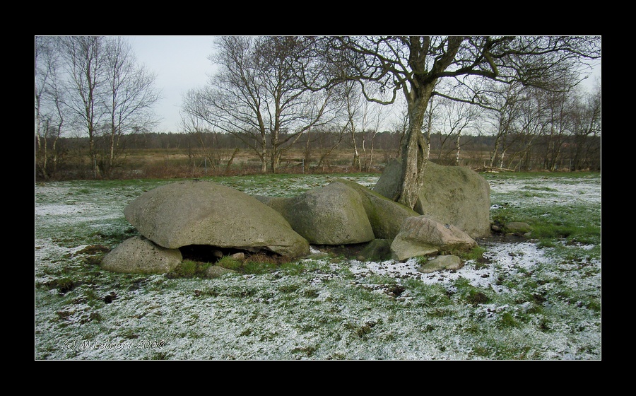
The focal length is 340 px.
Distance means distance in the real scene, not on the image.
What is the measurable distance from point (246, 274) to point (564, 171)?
31144 millimetres

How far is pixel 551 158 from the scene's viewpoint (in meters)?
32.2

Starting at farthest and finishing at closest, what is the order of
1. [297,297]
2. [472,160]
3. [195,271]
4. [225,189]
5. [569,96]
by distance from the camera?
[472,160] > [569,96] > [225,189] > [195,271] > [297,297]

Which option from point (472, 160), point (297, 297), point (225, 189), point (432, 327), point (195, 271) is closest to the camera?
point (432, 327)

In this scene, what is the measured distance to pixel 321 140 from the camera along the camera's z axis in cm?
3123

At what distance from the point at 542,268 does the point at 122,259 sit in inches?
274

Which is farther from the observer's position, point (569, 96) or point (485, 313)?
point (569, 96)

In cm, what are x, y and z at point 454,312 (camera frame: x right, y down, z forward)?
(170, 143, 418)

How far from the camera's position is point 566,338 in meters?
3.50

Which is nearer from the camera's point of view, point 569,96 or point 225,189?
point 225,189

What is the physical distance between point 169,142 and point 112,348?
3632 cm

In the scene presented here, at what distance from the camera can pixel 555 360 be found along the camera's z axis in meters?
3.17

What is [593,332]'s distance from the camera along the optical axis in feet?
11.7

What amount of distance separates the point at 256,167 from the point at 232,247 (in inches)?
863

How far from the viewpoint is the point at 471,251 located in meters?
6.31

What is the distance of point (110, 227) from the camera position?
332 inches

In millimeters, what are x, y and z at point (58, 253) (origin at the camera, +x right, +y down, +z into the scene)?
(-5036, 1076, 6520)

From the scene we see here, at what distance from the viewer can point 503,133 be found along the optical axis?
1117 inches

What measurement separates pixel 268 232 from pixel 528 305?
4315 mm

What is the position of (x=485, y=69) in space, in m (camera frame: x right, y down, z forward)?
(3.78, -2.90, 7.61)

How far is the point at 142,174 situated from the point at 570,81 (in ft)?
71.8

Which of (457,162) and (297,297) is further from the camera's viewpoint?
(457,162)

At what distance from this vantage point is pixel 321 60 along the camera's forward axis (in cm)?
827
